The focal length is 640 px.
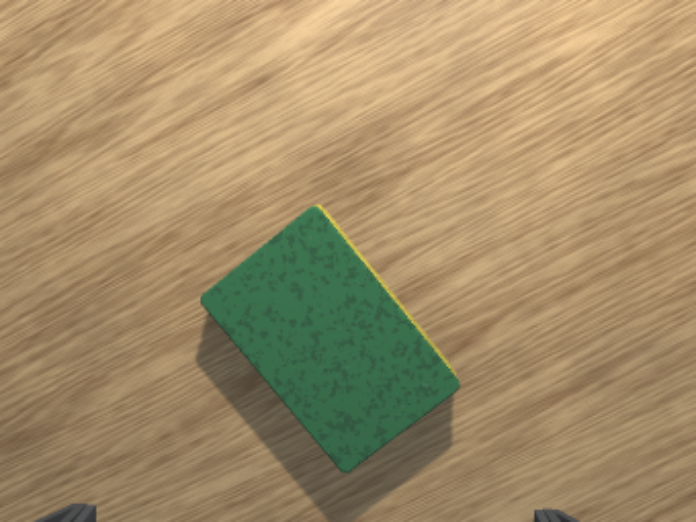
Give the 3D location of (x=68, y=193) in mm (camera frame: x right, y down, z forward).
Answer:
(-136, -33, 311)

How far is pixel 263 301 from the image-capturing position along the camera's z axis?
0.289m

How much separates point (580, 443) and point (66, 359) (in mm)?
259

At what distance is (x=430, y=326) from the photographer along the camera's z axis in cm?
31.3

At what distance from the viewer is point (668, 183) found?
0.299 m

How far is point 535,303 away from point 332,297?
9.9cm

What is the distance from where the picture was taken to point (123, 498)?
331 millimetres

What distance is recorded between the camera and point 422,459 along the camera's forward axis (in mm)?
322

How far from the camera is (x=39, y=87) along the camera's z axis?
12.00 inches

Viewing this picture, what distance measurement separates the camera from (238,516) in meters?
0.330

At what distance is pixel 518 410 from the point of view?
31.6 cm

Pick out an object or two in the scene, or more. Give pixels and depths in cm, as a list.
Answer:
- sponge (330, 338): 29.0 cm

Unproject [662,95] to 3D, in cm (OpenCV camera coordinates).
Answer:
(14.5, -7.6, 29.4)
